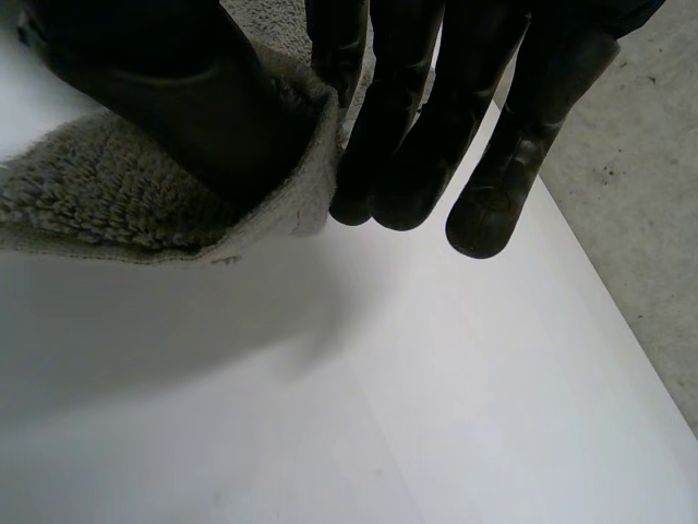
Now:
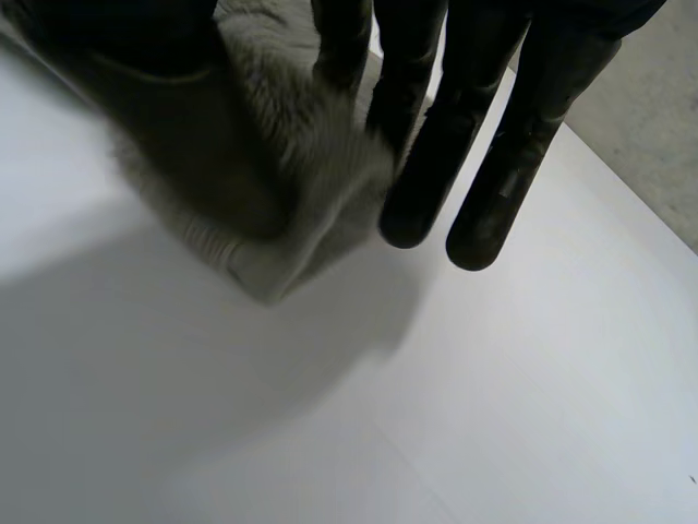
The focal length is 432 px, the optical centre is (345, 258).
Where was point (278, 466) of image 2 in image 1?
out of view
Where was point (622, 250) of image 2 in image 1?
[637, 425]
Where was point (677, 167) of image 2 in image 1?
[693, 349]
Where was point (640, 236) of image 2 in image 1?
[651, 409]
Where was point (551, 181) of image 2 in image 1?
[588, 344]
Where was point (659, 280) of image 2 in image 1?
[664, 462]
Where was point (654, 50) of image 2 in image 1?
[695, 242]
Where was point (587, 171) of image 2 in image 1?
[614, 333]
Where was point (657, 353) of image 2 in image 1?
out of view
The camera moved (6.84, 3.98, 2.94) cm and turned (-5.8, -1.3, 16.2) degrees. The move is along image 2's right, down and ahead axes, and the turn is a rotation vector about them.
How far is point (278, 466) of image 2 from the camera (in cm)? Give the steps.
In image 1: out of view, so can't triangulate
Depth: about 12.7 cm
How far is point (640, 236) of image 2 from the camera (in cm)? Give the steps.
In image 1: (651, 409)
Lens distortion: small
Without the rotation = (651, 409) rotated by (5.8, 1.3, -16.2) degrees = (684, 273)
Shift in x = 684 - 640 = 44 px
Pixels from centre = 684 - 345 = 339 px
Depth = (focal length * move right - pixels from centre * move ahead) / shift = (432 * 6.84 - 339 * 2.94) / 44 = (2954.88 - 996.66) / 44 = 1958.22 / 44 = 44.5 cm
